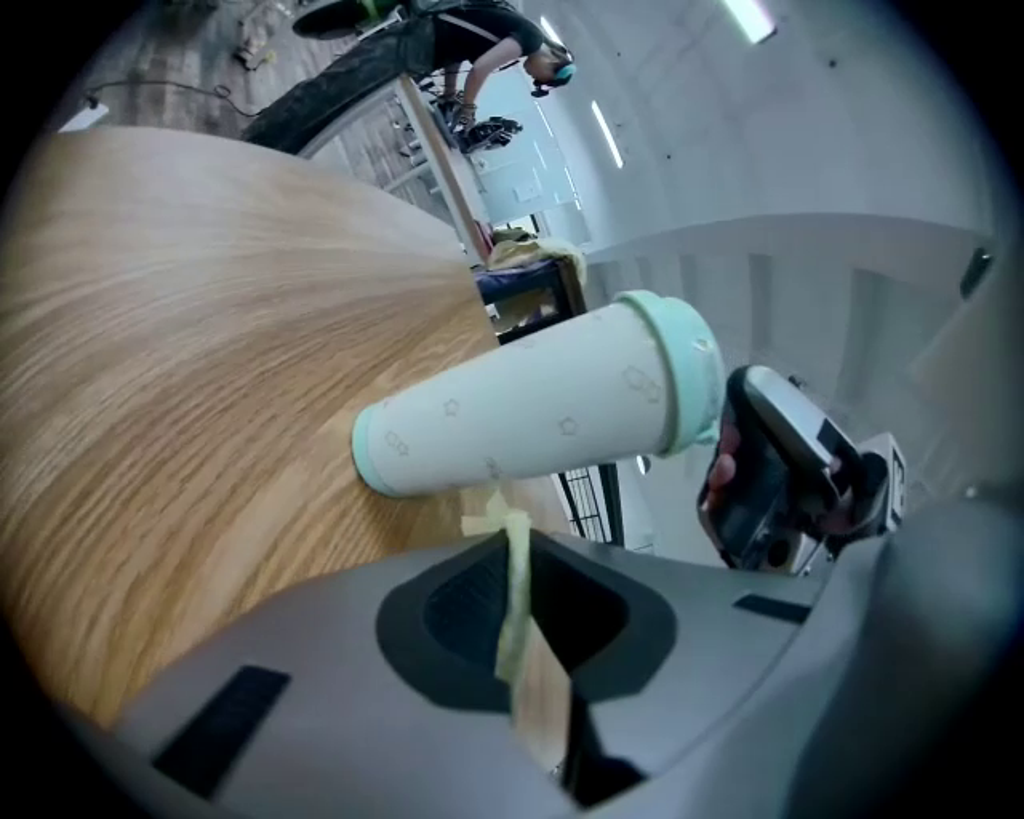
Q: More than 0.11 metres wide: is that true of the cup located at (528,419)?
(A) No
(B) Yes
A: (A) No
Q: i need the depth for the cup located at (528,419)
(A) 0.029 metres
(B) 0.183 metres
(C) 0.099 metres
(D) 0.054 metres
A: (C) 0.099 metres
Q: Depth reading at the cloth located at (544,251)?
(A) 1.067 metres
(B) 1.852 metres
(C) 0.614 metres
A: (C) 0.614 metres
